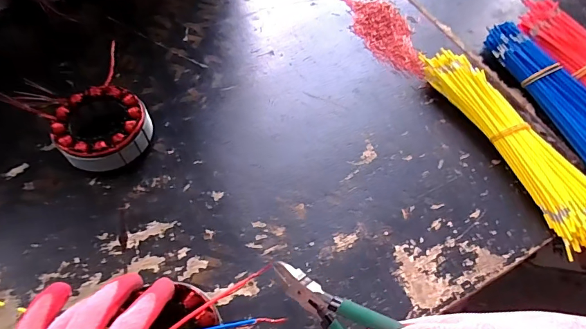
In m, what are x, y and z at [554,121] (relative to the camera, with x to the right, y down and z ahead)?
(0.286, -0.046, 0.426)

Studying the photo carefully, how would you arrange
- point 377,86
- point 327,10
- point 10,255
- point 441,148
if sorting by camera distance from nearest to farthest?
point 10,255 → point 441,148 → point 377,86 → point 327,10

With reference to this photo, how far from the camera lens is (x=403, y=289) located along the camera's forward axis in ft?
1.081

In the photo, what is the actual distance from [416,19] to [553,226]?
30.9 cm

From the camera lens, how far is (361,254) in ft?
1.141

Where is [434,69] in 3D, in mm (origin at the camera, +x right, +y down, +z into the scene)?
(159, -106, 446)

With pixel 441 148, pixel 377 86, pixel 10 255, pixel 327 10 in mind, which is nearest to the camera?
pixel 10 255

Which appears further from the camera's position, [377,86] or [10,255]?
[377,86]

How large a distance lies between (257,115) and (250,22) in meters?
0.153

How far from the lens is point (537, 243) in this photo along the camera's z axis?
0.355 meters

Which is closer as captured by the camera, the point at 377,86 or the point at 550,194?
the point at 550,194

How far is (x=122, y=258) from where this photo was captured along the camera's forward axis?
0.344m

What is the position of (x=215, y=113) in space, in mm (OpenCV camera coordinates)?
(-85, -56, 439)

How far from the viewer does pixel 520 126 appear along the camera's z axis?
15.61 inches

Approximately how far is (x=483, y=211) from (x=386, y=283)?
12.6cm

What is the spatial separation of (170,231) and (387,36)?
350mm

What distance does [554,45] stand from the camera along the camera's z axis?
46.7 cm

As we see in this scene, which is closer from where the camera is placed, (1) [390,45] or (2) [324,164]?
(2) [324,164]

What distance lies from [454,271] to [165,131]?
319 mm

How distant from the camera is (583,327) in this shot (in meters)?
0.216

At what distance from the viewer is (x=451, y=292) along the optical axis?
328 mm

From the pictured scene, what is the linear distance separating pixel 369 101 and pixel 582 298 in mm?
831

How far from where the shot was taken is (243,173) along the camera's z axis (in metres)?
0.396
